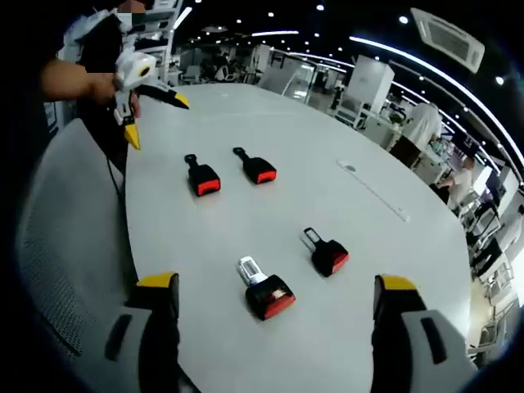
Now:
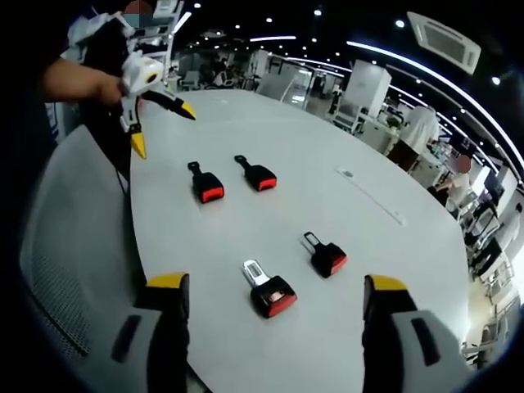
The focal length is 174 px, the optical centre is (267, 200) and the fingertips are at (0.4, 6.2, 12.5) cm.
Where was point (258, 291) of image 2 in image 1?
[253, 291]
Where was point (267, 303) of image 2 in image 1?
[262, 304]
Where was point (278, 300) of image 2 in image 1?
[275, 300]
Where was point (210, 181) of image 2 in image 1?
[207, 173]
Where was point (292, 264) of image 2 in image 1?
[291, 262]
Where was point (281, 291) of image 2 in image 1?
[278, 292]
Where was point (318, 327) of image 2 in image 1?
[319, 329]
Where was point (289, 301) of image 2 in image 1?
[287, 302]
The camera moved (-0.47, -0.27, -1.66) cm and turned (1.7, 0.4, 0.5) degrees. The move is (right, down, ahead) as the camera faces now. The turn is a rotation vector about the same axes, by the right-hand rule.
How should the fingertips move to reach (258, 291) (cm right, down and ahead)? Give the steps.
In image 1: (253, 291)
Lens distortion: small
Without the rotation = (253, 291) rotated by (-1.7, -0.4, -0.5) degrees = (252, 298)
Parallax in y = 298 - 291 = 7 px, too small to triangulate
Depth by eye ≈ 19.4 cm
Right of the camera ≈ -1.1 cm
Down from the camera ≈ 11.3 cm
Offset = (right, down, depth) - fingertips = (-1.1, 11.3, 19.4) - (0.4, 6.2, 12.5) = (-1.5, 5.1, 6.9) cm
Would the fingertips close on that exact spot? no
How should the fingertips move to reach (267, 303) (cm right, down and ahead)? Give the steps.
In image 1: (262, 304)
Lens distortion: too large to triangulate
Depth by eye ≈ 18.2 cm
Right of the camera ≈ -0.1 cm
Down from the camera ≈ 12.4 cm
Offset = (right, down, depth) - fingertips = (-0.1, 12.4, 18.2) - (0.4, 6.2, 12.5) = (-0.5, 6.2, 5.7) cm
Would the fingertips close on that exact spot? no
